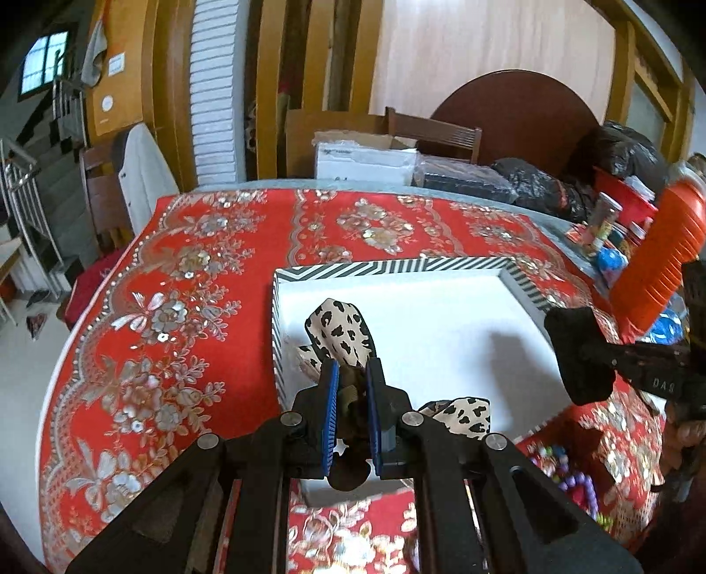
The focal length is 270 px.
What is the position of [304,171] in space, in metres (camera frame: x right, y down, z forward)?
(-0.185, -0.477, 0.943)

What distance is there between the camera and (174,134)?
0.75 metres

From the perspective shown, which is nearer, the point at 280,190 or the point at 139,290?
the point at 139,290

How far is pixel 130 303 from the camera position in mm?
264

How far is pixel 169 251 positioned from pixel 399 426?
418mm

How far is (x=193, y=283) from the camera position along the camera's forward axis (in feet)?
0.99

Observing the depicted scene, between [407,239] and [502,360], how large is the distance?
0.24m

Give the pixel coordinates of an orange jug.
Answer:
[662, 261]

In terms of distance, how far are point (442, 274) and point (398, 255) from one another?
0.253ft

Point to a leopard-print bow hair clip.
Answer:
(340, 331)

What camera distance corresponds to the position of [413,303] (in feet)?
1.02

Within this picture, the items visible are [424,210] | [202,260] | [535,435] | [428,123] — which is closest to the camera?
[535,435]

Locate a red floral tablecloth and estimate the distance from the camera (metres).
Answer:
[199, 309], 0.275 metres

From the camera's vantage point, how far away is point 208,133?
2.697 feet

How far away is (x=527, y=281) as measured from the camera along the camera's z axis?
32.8 cm

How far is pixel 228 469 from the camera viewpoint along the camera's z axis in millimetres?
61

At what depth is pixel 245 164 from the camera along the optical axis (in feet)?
3.50

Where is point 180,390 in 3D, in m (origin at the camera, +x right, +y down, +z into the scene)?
(-0.159, 0.087, 0.203)

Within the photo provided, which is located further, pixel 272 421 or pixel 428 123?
pixel 428 123

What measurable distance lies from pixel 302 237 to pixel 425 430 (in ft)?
1.19
